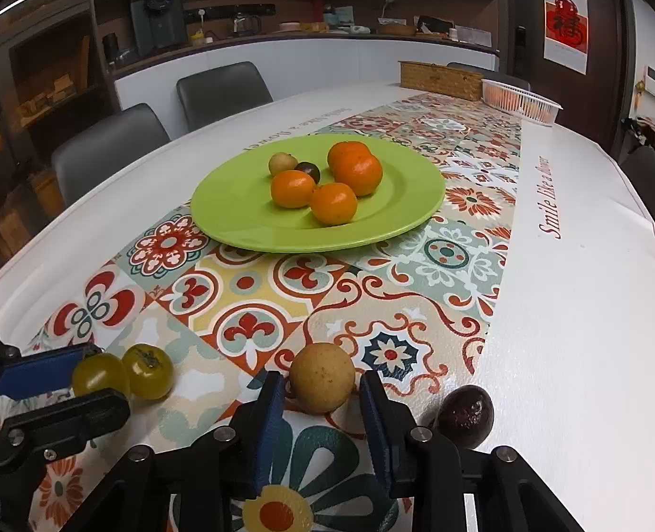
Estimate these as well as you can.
the tan fruit at (323, 377)/point (562, 202) closer to camera: The tan fruit at (323, 377)
point (223, 455)/point (559, 274) closer to camera: Point (223, 455)
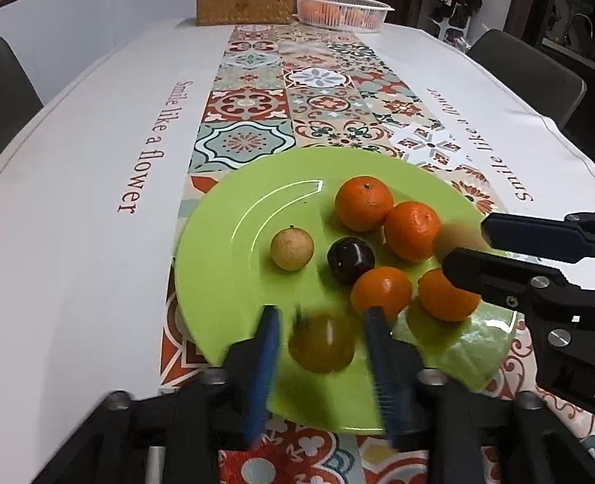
the white table at (56, 215)/the dark plum at (351, 261) closer to camera: The dark plum
the green plate at (240, 209)/the small tan fruit at (292, 249) closer to camera: The small tan fruit
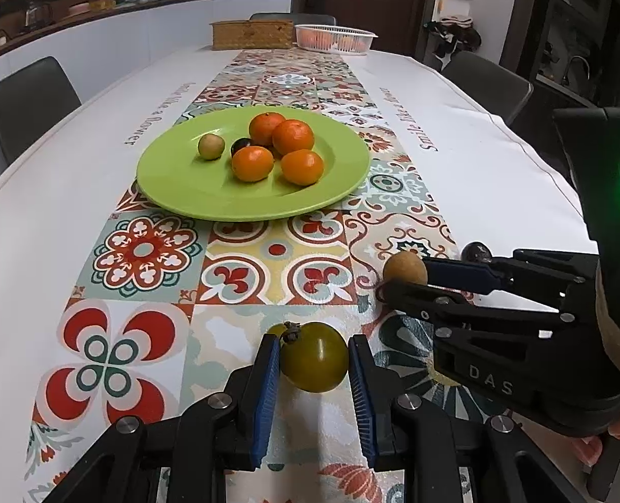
point (189, 243)/the green tomato at (315, 363) closer to camera: The green tomato at (315, 363)
point (534, 95)/point (457, 125) closer to camera: Point (457, 125)
